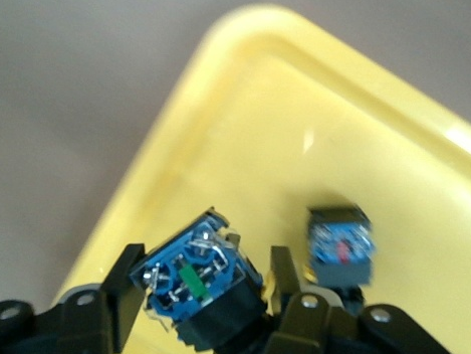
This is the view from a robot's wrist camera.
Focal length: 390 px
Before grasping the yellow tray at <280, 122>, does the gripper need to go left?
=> nope
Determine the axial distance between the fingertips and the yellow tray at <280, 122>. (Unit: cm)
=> 8.3cm forward.
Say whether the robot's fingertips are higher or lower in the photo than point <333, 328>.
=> Higher.
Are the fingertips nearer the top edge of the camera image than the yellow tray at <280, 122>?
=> Nope.
